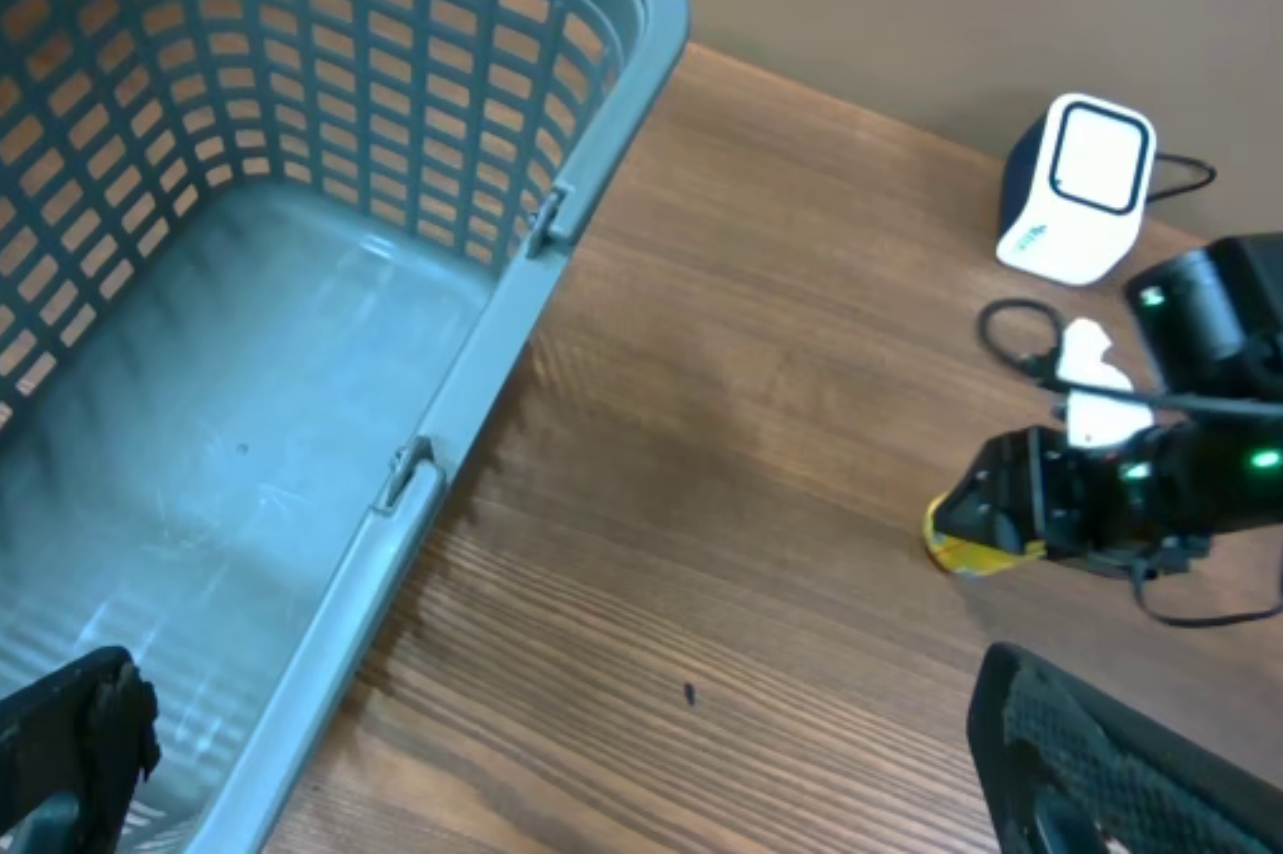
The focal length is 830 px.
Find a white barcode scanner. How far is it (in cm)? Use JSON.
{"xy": [1076, 181], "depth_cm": 63.0}
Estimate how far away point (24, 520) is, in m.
0.446
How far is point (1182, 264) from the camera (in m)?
0.376
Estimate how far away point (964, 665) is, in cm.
51.8
